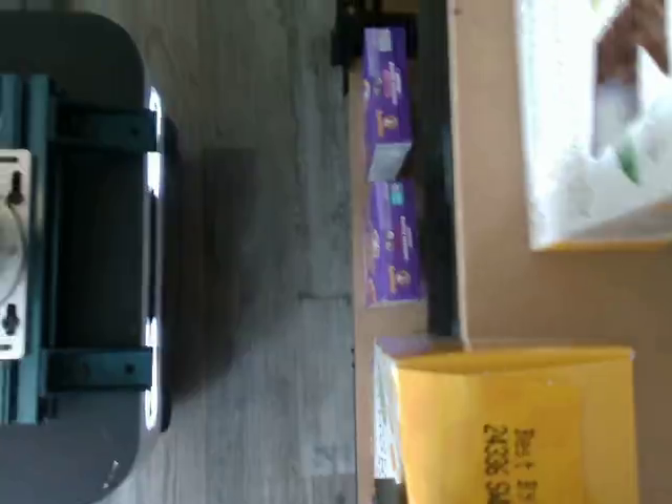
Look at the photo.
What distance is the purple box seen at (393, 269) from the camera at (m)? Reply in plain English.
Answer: I'd estimate 0.74 m.
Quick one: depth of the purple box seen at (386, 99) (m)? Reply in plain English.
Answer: About 0.76 m from the camera.
